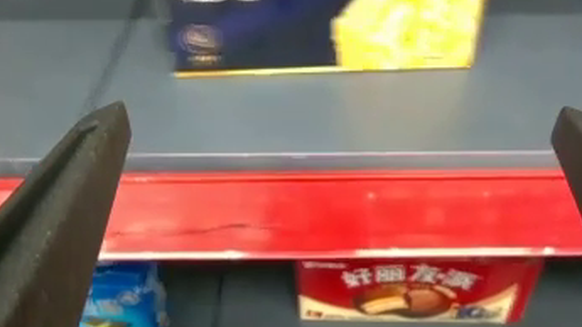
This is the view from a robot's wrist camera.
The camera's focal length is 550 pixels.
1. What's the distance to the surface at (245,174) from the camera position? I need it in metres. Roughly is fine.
roughly 0.25 m
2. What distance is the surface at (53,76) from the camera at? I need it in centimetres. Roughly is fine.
roughly 31 cm
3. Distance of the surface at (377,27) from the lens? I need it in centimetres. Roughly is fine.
roughly 29 cm
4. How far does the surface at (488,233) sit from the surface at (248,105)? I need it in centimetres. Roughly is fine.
roughly 13 cm
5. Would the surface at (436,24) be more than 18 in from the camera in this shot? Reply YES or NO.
NO
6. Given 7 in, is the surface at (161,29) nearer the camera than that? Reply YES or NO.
NO
